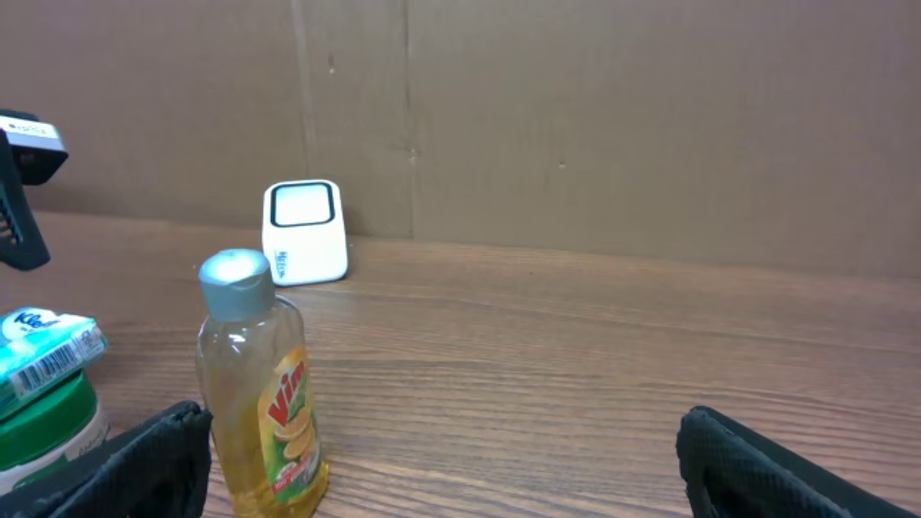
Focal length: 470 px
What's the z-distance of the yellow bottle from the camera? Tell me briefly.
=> I'd say 22.3 centimetres.
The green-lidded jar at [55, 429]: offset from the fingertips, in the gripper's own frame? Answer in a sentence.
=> Move the gripper 18.6 centimetres to the left, 9.1 centimetres down and 8.9 centimetres forward.
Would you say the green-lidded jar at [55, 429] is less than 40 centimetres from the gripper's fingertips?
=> Yep
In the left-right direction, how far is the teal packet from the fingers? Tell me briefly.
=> Maybe 19.4 centimetres to the left.
